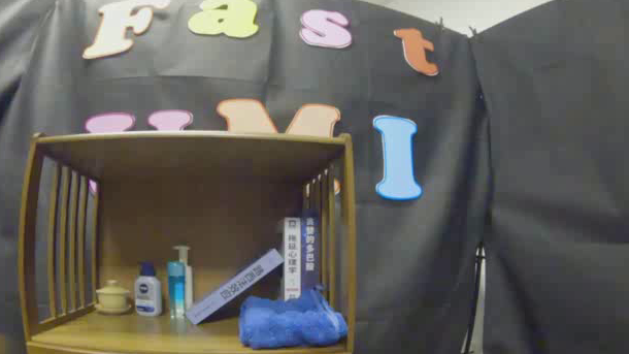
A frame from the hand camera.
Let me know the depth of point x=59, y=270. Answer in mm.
504 mm
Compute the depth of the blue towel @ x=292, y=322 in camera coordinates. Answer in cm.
45.5 cm
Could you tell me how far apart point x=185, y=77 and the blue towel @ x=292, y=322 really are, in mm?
818 mm
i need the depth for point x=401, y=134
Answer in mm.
1062 mm
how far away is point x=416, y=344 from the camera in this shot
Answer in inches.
36.1 in
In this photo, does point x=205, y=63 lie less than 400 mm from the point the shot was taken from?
no
